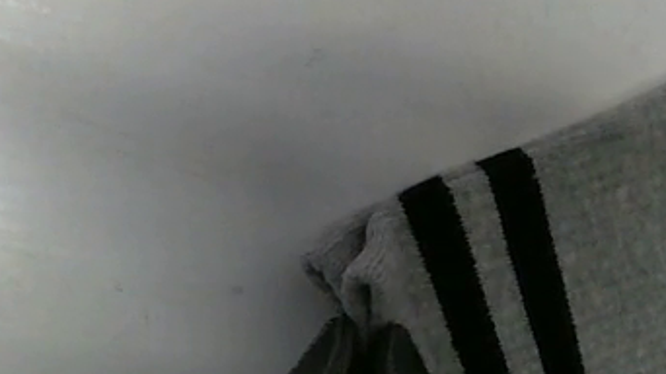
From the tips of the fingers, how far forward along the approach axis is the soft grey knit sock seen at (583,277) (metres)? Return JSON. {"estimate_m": 0.026}
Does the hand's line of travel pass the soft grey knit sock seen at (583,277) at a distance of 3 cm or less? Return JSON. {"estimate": false}
